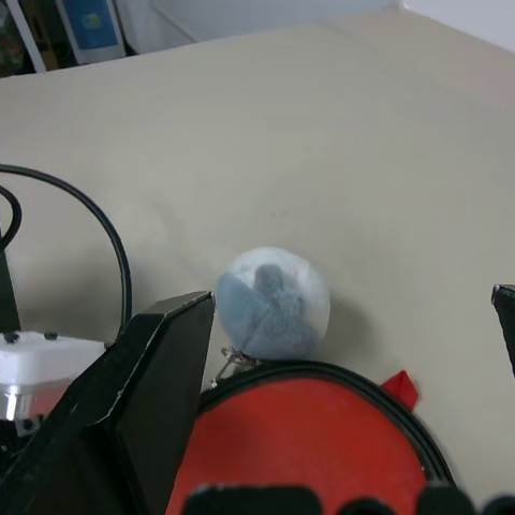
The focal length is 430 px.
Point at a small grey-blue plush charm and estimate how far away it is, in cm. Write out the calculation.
Position in the image: (270, 294)
Edges: (273, 248), (273, 359)
Apparent size = 359 - 248 = 111 px
Real size ≈ 6.8 cm
Depth = focal length · real size / apparent size = 430 · 6.8 / 111 = 26.3 cm
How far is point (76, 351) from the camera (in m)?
0.18
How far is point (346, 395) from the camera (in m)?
0.25
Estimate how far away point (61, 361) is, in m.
0.17
